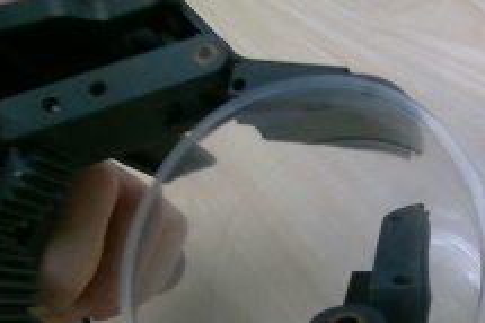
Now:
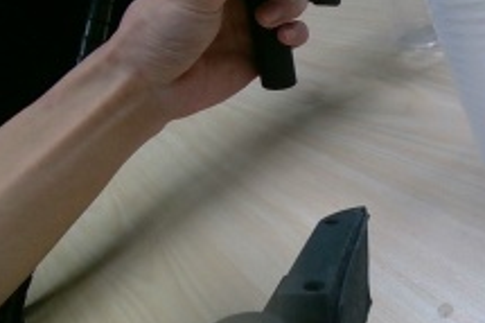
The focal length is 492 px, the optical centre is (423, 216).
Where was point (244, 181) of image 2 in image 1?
hidden
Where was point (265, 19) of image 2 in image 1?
out of view
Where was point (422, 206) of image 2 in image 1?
out of view
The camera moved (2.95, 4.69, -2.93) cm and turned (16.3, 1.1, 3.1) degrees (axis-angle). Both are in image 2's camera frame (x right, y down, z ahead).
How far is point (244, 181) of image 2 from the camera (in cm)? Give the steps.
In image 1: hidden, so can't triangulate
Depth by eye ≈ 31.5 cm
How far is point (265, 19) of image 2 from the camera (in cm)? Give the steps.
In image 1: out of view, so can't triangulate
Depth by eye ≈ 28.5 cm
